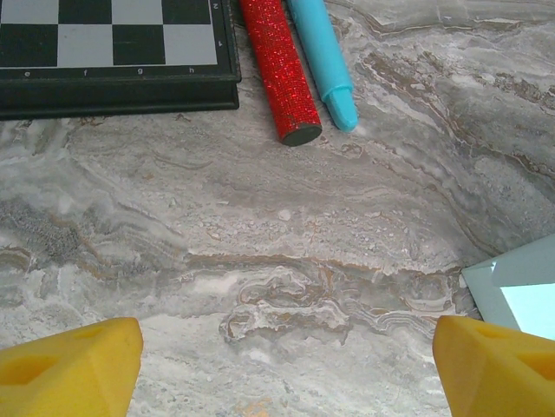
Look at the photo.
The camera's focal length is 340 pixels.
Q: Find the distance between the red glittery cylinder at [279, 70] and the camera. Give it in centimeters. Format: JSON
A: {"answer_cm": 29.7}
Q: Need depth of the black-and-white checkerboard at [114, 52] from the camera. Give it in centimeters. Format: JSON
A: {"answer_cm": 26.8}
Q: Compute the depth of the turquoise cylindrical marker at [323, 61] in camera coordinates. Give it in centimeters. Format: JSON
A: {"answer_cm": 31.8}
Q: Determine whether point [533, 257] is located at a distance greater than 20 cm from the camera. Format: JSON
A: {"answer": true}
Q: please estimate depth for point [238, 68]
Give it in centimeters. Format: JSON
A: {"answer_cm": 28.2}
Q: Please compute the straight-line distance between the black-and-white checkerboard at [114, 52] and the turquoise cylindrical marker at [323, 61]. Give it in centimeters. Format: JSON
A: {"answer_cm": 18.0}
